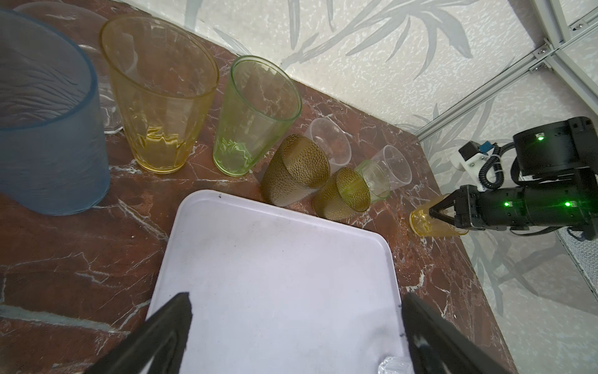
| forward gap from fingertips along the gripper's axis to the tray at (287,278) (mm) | 145 |
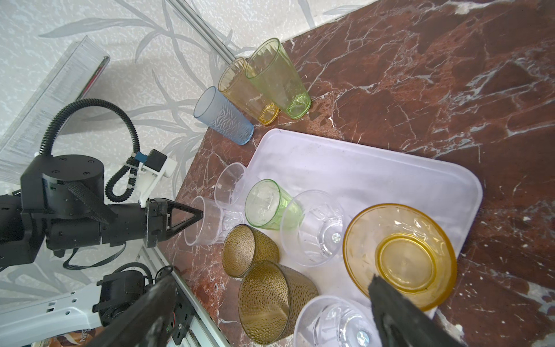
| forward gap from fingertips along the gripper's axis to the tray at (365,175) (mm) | 208 |
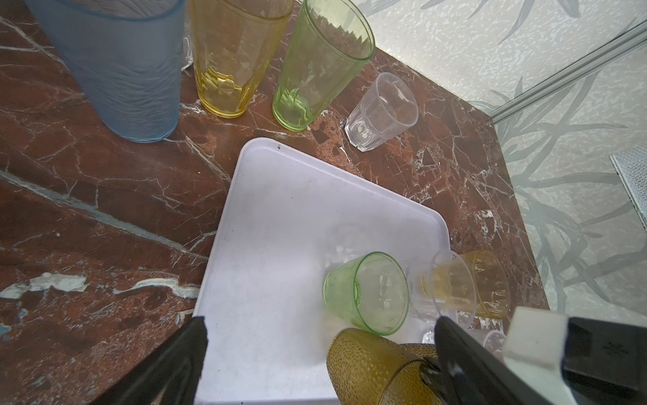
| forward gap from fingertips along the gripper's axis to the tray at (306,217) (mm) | 196 |
